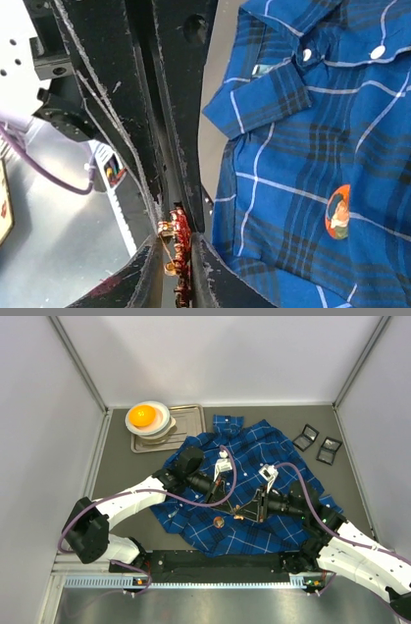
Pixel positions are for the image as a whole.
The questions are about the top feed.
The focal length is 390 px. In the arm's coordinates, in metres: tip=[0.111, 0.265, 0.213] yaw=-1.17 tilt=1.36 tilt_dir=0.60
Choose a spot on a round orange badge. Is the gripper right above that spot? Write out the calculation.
Round orange badge: pixel (338, 212)
Where the gripper would land: (349, 293)
Error right in the image: about 0.001 m
Error up in the image: about 0.062 m
Image right, in the arm's axes = (cos(yaw), sin(yaw)) = (cos(-1.17), sin(-1.17)) = (0.390, -0.921)
Image up, in the arm's axes = (-sin(yaw), cos(yaw)) = (0.921, 0.390)
Move = error right * image right + error up * image up = 0.001 * (0.390, -0.921) + 0.062 * (0.921, 0.390) = (0.057, 0.023) m
New position = tip + move = (0.111, 0.265) + (0.057, 0.023) = (0.168, 0.288) m
Length of the move = sqrt(0.057^2 + 0.023^2) = 0.061 m
Lined up (within 0.02 m)? 0.061 >= 0.02, so no
